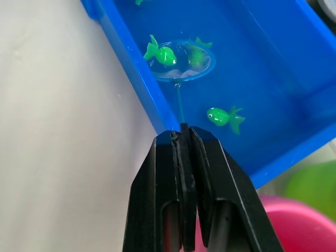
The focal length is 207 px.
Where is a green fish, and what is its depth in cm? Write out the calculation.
Pixel: (162, 54)
Edges: (147, 46), (175, 56)
Span in pixels = sqrt((175 - 147)^2 + (56 - 46)^2) = 30 px
Actual span ≈ 3.1 cm
Distance = focal length * actual span / span in pixels = 207 * 3.1 / 30 = 21.4 cm
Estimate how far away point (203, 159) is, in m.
0.066
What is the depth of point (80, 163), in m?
0.195
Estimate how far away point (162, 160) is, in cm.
6.8
